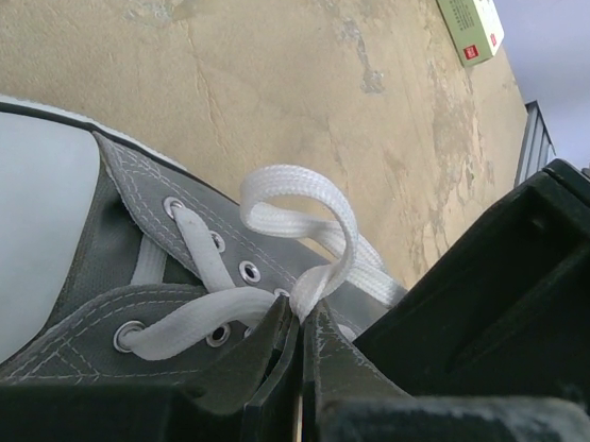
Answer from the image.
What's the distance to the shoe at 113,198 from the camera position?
about 13.6 centimetres
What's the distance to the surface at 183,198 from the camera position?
about 15.4 centimetres
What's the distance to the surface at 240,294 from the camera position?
about 13.9 centimetres
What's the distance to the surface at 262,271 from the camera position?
about 16.5 centimetres
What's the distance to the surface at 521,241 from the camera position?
about 11.4 centimetres
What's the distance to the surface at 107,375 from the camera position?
about 12.3 centimetres
